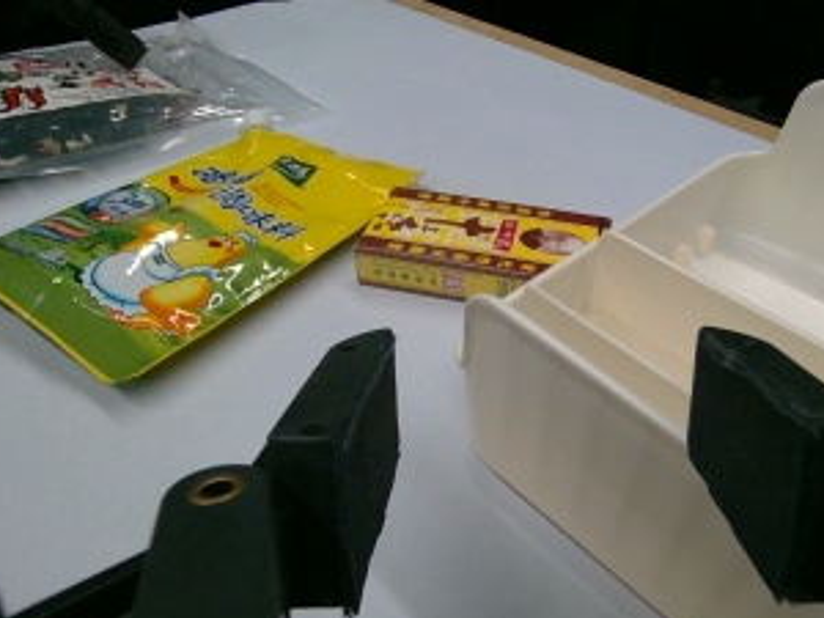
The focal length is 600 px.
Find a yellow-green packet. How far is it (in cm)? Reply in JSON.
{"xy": [141, 267], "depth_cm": 27.7}
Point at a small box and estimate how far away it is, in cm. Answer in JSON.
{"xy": [449, 245], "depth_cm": 29.1}
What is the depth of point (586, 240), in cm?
29.9
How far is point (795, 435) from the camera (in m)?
0.07
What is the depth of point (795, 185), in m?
0.31
